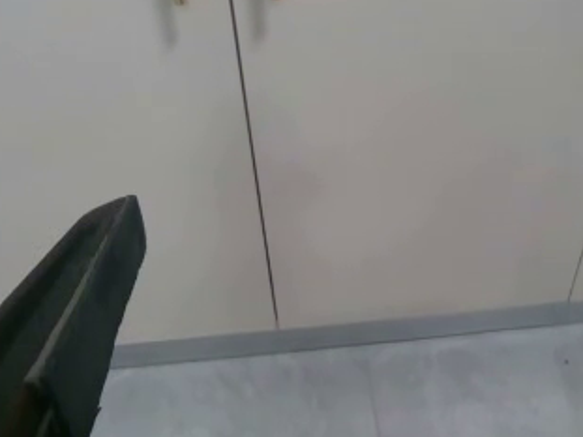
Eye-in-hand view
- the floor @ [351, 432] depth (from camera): 33.1 inches
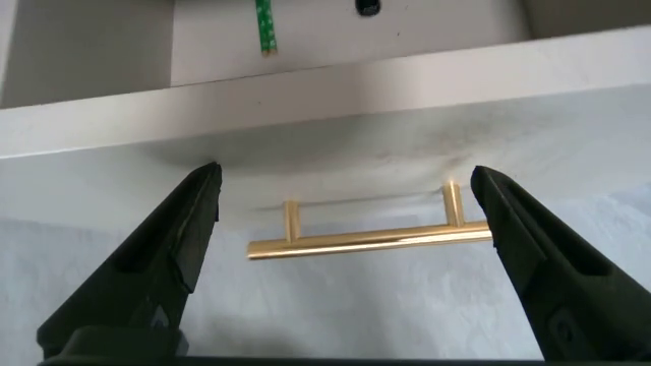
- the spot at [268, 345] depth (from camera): 25.0 inches
